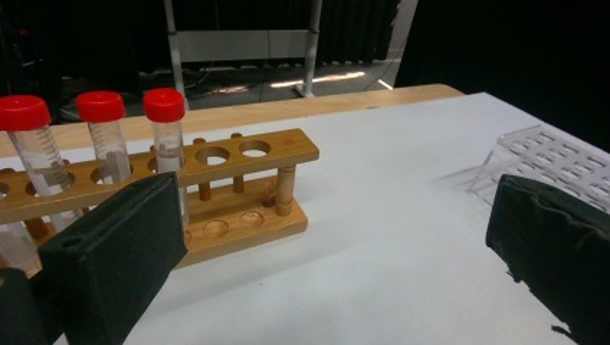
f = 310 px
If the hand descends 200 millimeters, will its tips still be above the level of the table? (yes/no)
no
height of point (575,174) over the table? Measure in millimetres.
67
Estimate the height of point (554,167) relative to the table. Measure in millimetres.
69
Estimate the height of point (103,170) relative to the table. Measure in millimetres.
89
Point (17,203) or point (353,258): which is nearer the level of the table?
point (353,258)
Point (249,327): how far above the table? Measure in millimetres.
0
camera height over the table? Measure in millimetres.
210
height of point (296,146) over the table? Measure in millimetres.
84
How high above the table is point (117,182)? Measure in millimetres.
84
